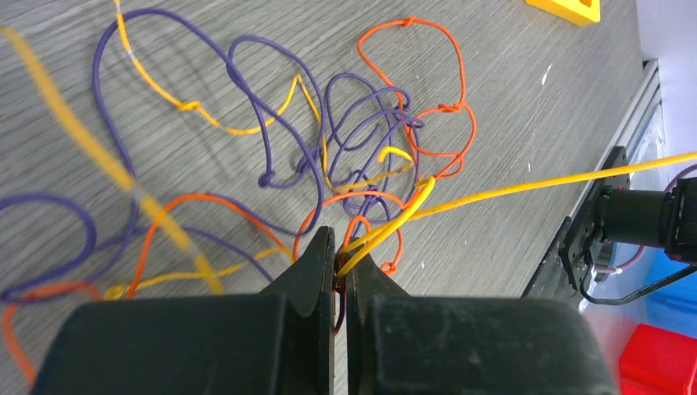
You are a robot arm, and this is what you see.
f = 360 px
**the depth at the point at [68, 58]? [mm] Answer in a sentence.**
The distance between the lens and the point at [68, 58] is 119 millimeters.

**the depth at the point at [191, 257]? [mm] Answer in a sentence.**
The distance between the lens and the point at [191, 257] is 149 millimeters.

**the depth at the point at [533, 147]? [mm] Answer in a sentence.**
The distance between the lens and the point at [533, 147] is 326 millimeters.

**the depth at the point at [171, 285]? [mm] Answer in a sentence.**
The distance between the lens and the point at [171, 285] is 145 millimeters.

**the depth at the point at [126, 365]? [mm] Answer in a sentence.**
The distance between the lens and the point at [126, 365] is 30 millimeters.

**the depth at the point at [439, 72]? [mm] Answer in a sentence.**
The distance between the lens and the point at [439, 72] is 237 millimeters.

